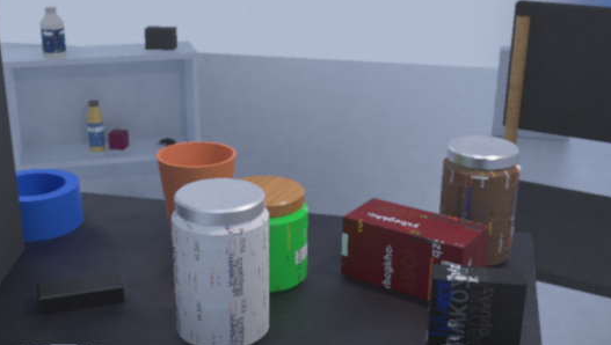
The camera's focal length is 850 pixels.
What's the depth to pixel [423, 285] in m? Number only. 0.820
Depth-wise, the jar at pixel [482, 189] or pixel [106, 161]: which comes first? jar at pixel [482, 189]
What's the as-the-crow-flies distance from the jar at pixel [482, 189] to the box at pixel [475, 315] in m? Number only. 0.187
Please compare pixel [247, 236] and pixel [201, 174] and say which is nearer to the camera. pixel [247, 236]
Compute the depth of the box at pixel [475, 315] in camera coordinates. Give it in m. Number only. 0.700
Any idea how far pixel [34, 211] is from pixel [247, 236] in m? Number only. 0.342
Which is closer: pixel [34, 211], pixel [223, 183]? pixel [223, 183]
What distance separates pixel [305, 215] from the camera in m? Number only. 0.826
